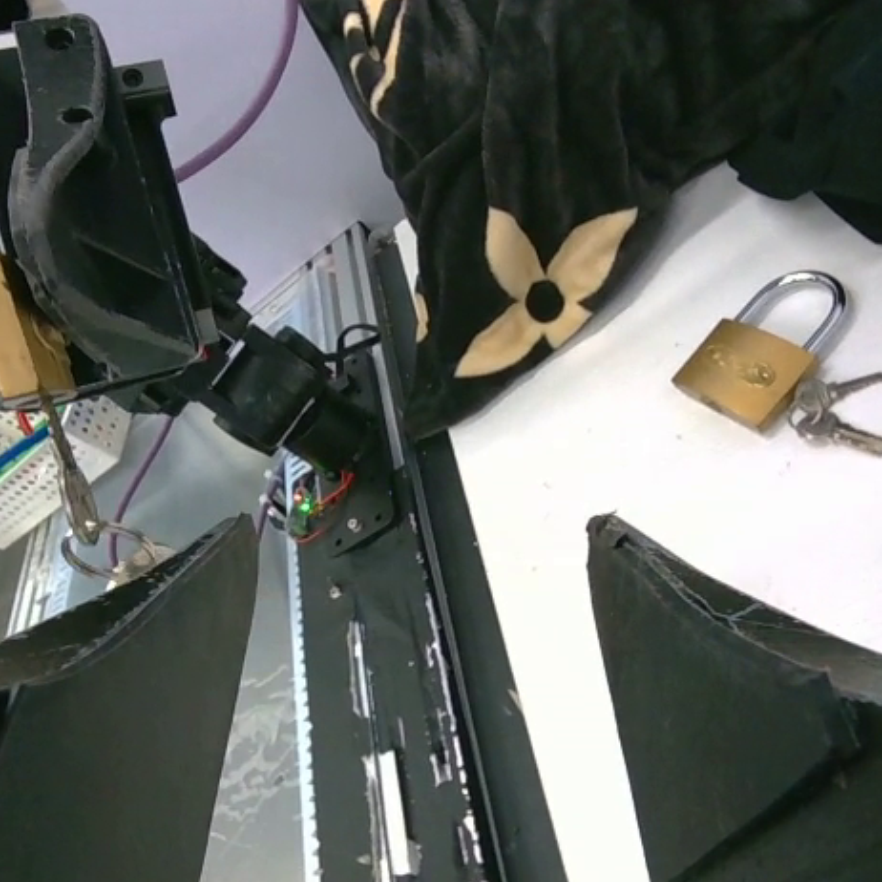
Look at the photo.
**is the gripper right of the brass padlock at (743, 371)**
No.

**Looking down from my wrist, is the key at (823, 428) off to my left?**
No.

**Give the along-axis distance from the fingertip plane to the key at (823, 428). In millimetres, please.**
170 mm.

